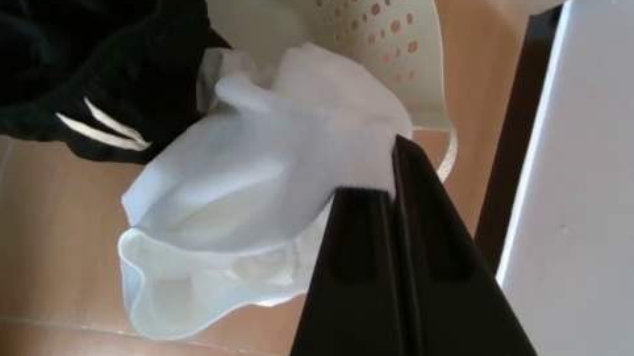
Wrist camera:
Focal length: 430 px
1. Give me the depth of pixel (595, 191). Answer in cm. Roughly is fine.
Around 68cm
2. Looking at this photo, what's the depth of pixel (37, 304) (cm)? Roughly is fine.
Around 66cm
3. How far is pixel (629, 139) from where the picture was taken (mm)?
Around 640mm
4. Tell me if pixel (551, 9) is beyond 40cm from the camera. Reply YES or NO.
YES
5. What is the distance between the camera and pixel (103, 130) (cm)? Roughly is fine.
Around 35cm
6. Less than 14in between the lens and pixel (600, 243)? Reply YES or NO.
NO
